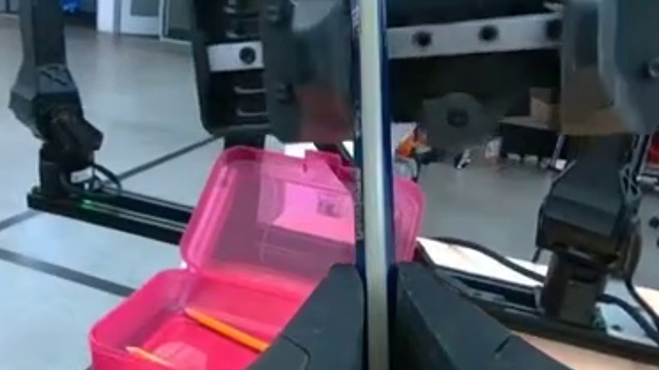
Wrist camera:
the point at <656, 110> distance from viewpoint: 16.0 cm
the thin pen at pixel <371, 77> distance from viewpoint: 11.9 cm
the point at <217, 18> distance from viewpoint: 20.7 cm
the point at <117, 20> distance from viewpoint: 532.0 cm
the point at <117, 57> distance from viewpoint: 515.1 cm
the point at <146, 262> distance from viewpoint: 235.6 cm
